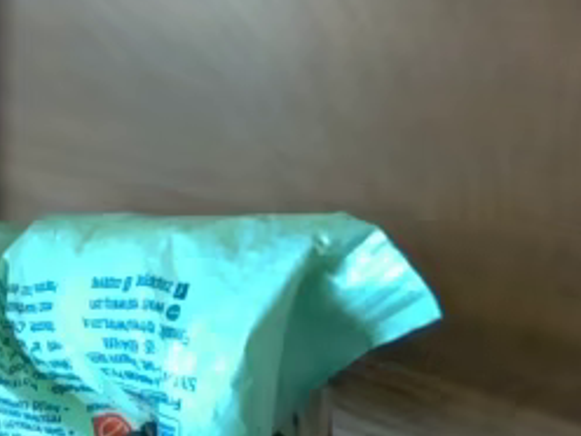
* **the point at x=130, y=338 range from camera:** 9.0 centimetres
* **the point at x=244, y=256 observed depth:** 8.8 centimetres
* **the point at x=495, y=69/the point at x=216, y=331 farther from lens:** the point at x=495, y=69
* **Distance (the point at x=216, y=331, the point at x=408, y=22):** 6.7 centimetres
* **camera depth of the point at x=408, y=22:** 12.4 centimetres
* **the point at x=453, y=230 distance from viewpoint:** 12.8 centimetres
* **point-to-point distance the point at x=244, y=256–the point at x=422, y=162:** 5.0 centimetres
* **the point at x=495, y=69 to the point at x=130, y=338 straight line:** 7.0 centimetres
